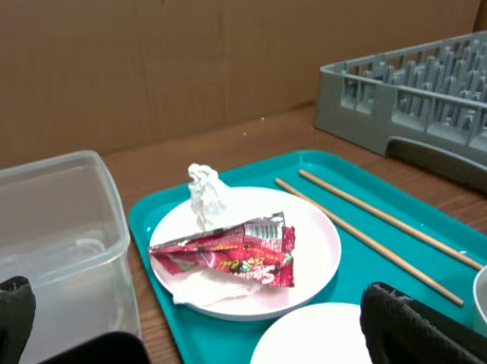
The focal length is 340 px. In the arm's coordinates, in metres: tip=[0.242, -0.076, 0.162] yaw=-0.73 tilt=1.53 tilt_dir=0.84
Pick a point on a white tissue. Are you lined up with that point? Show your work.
White tissue: pixel (207, 191)
Spot straight below the gripper: below the picture
Gap right in the picture ≈ 0.001 m
Gap up in the picture ≈ 0.207 m
Picture right, in the arm's axes = (cos(yaw), sin(yaw)) = (cos(-0.73), sin(-0.73)) = (0.745, -0.667)
Picture up, in the arm's axes = (-sin(yaw), cos(yaw)) = (0.667, 0.745)
Move = gap right * picture right + gap up * picture up = 0.001 * (0.745, -0.667) + 0.207 * (0.667, 0.745) = (0.139, 0.154) m
New position = tip + move = (0.242, -0.076) + (0.139, 0.154) = (0.381, 0.078) m
Distance to move = sqrt(0.139^2 + 0.154^2) = 0.207 m
Lined up (within 0.02 m)? 0.207 >= 0.02, so no
